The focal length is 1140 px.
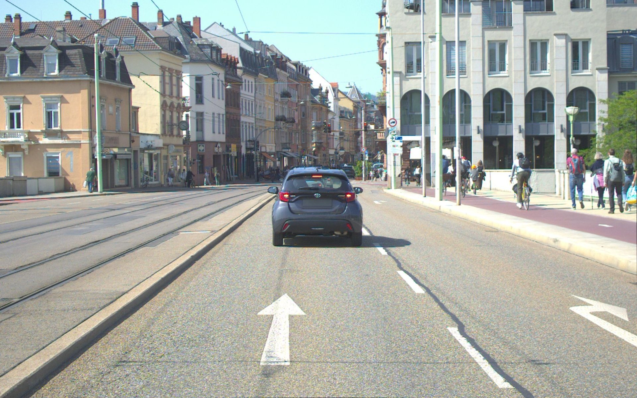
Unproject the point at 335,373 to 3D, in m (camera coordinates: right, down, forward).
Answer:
(0.14, 1.31, 8.39)

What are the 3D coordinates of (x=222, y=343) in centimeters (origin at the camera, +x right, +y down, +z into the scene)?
(-81, 127, 982)

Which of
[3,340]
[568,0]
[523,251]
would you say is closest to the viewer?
[3,340]

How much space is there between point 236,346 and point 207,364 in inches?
32.5

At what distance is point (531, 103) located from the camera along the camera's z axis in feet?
256

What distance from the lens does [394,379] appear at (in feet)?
27.1

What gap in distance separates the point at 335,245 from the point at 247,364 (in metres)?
13.3

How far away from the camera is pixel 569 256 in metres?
19.8

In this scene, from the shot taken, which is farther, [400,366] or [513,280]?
[513,280]

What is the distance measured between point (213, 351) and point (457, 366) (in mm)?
2108

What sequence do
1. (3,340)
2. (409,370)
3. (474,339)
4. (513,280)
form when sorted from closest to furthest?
(409,370)
(3,340)
(474,339)
(513,280)

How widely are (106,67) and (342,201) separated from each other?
58286mm

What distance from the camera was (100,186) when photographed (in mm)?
77782

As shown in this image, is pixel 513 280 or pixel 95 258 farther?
pixel 95 258

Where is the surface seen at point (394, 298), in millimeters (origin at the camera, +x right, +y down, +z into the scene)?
(917, 1206, 13312)

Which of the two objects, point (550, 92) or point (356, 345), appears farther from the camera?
point (550, 92)

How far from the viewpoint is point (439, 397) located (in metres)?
7.58

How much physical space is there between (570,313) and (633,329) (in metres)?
1.34

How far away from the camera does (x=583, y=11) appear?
77.8 meters

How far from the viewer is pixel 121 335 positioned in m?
10.2

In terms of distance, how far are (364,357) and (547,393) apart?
1895mm

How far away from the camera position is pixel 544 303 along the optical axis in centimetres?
1289

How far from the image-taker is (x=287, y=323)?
11084 millimetres
